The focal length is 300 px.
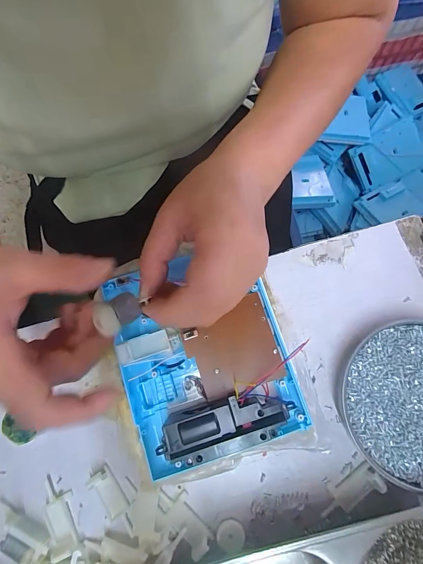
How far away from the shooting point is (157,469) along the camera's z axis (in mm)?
231

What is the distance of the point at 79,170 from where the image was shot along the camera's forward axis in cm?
25.5

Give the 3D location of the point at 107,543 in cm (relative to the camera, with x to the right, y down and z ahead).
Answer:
(-8.6, 21.4, 24.8)

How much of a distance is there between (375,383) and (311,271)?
11.6cm

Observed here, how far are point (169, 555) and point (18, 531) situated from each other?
12.6cm

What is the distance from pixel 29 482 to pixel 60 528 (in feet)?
0.156

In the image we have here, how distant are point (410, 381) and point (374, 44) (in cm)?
29.7

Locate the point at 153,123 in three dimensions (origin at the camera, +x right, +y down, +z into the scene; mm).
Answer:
(-43, -118, 224)

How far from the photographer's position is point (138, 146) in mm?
244

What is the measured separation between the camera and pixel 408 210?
0.744 meters

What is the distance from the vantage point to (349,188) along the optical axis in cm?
80.2

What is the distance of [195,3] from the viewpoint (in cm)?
16.9

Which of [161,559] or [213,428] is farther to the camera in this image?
[161,559]

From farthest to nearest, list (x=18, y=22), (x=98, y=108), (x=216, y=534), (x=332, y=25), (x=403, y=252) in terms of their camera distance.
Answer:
(x=403, y=252) → (x=216, y=534) → (x=332, y=25) → (x=98, y=108) → (x=18, y=22)

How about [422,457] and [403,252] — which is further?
[403,252]

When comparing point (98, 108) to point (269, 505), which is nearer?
point (98, 108)

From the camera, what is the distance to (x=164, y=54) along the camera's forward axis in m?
0.186

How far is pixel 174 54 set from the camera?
0.614 feet

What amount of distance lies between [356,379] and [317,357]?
0.120 feet

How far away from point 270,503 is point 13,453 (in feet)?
0.774

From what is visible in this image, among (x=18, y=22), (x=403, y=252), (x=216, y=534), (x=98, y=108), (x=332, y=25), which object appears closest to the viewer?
(x=18, y=22)

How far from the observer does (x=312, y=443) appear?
241mm

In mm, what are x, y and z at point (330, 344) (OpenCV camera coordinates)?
(114, 59, 288)
